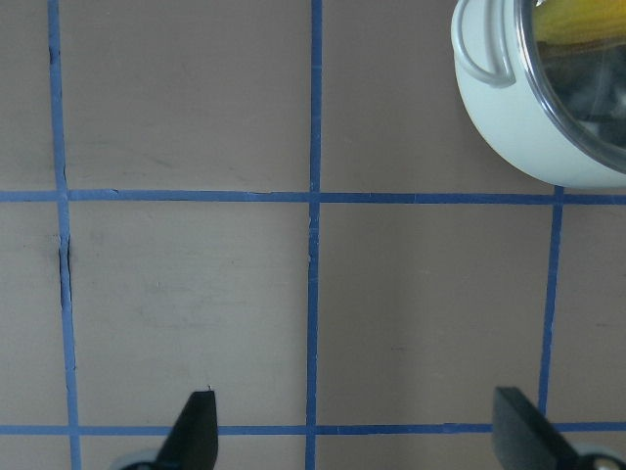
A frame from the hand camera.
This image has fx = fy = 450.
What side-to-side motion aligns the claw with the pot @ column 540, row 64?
Right: 5.4 in.
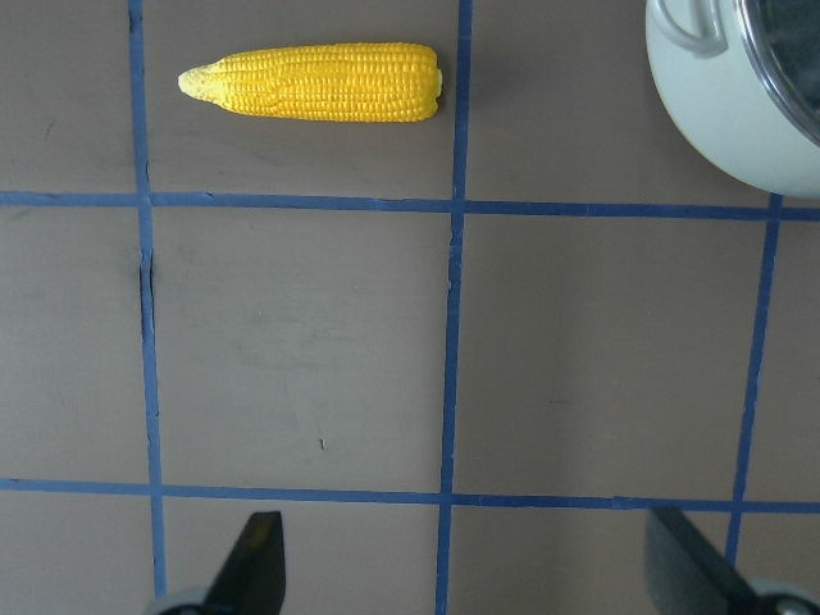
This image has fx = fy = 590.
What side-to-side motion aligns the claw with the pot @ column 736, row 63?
Right: 6.4 in.
